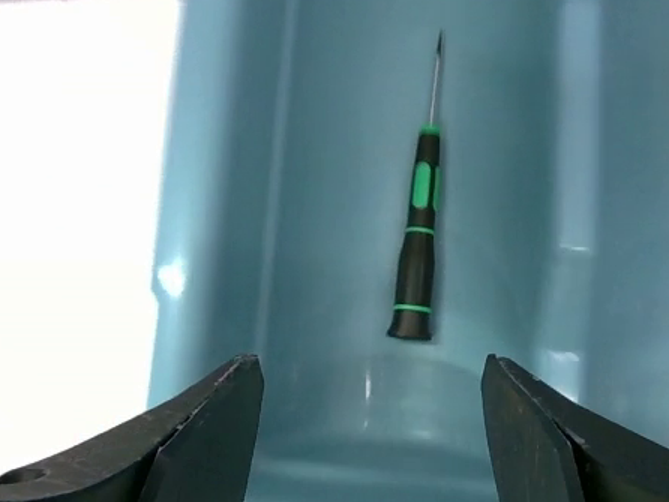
**Question:** For this image, determine the depth of the surface at x=573, y=194.
**Answer:** Its depth is about 9.6 inches.

**Question:** For this image, determine the depth of the surface at x=126, y=295.
**Answer:** Its depth is about 11.5 inches.

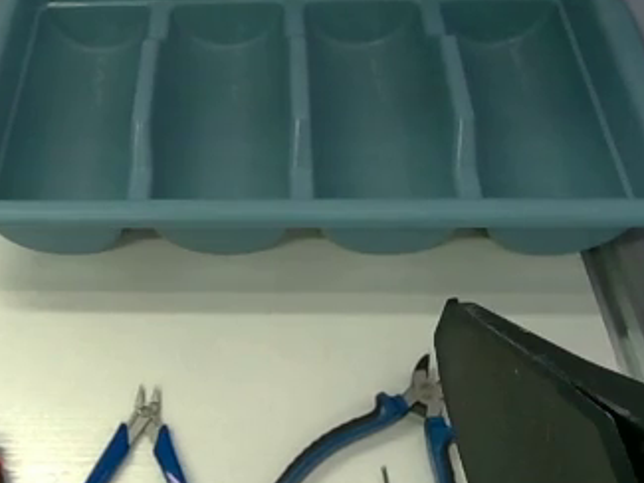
**Question:** For this image, determine the depth of the surface at x=58, y=474.
**Answer:** Its depth is about 19.2 inches.

**Question:** For this image, determine the depth of the surface at x=260, y=40.
**Answer:** Its depth is about 27.6 inches.

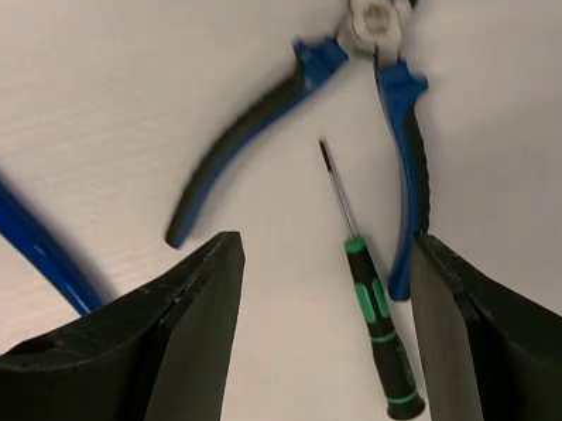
**Question:** For this image, determine the depth of the surface at x=527, y=68.
**Answer:** Its depth is about 9.0 inches.

**Question:** For this image, determine the depth of the surface at x=223, y=164.
**Answer:** Its depth is about 9.2 inches.

